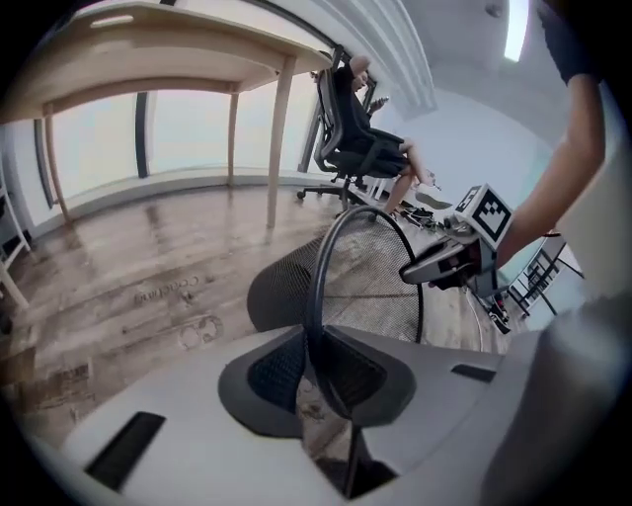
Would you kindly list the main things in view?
Table, chair, seated person, black mesh basket, gripper with a square marker, someone's arm, windows.
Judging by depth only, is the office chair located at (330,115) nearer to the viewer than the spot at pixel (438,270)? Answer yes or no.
No
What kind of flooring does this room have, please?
Wood-look flooring.
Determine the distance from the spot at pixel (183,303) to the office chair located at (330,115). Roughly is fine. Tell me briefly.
Approximately 119cm.
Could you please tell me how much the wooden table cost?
Can't tell from the photo.
